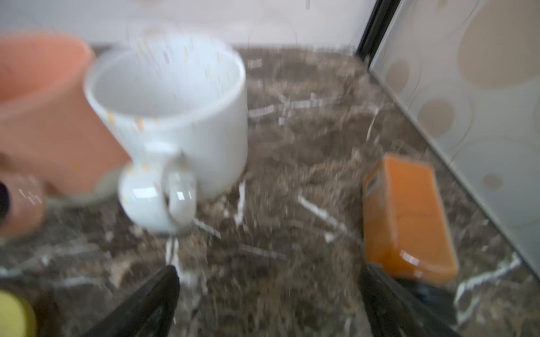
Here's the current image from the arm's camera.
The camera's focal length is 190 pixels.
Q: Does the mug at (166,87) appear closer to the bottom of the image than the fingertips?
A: no
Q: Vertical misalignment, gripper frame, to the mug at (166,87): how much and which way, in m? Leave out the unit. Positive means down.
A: -0.073
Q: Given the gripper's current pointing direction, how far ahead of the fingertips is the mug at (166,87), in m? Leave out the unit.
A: 0.101
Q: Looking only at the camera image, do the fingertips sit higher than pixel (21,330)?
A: yes
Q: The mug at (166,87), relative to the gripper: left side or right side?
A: left
